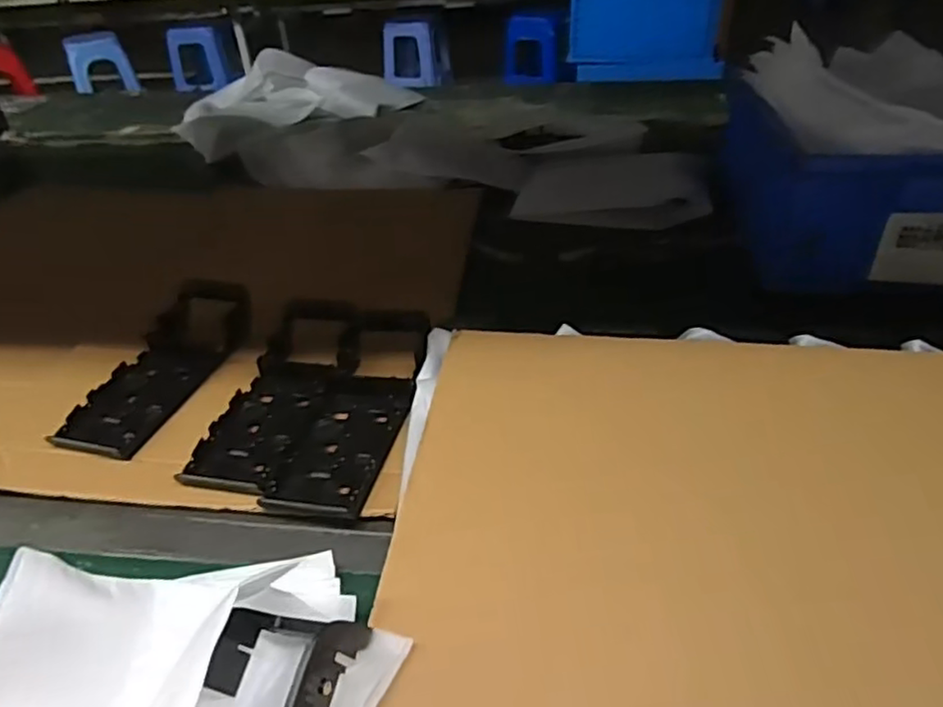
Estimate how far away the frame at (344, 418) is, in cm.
54.9
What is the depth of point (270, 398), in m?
0.558
